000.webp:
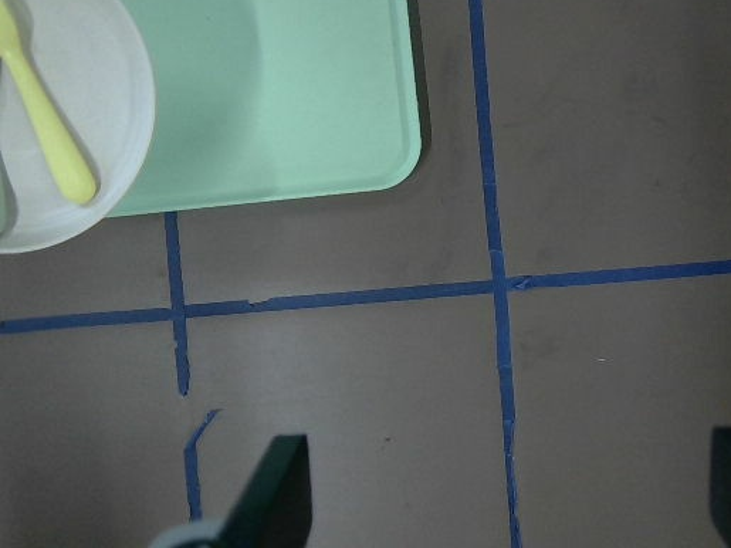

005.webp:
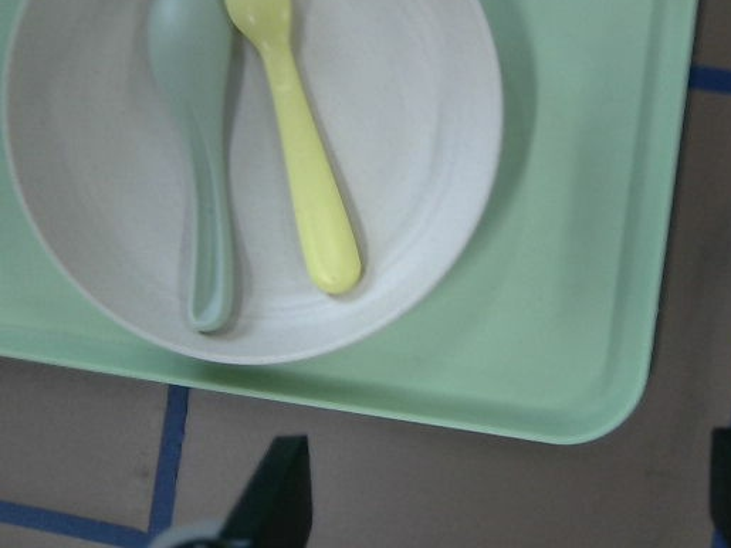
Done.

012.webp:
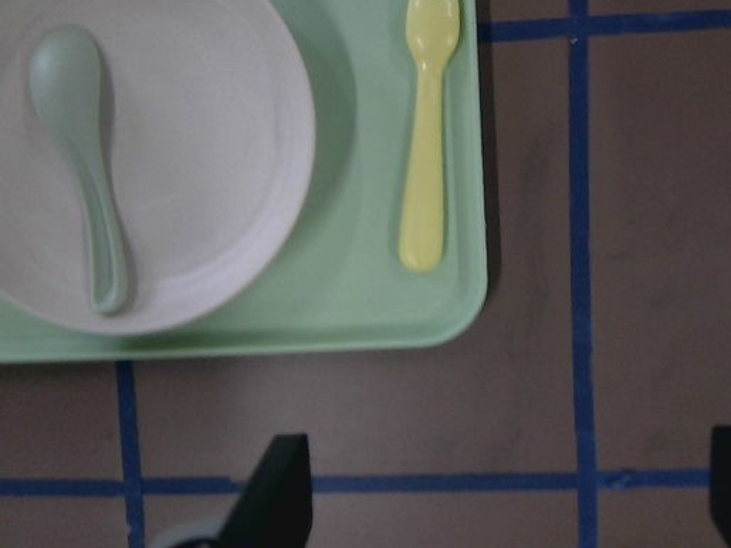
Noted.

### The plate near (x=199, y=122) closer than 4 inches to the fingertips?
no

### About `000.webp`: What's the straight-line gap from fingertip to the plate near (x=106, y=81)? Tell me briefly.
18 inches from the fingertips.

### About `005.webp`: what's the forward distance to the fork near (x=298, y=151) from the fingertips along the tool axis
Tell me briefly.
5 inches more.

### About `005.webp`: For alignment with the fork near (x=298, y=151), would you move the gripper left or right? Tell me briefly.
Easy: left.

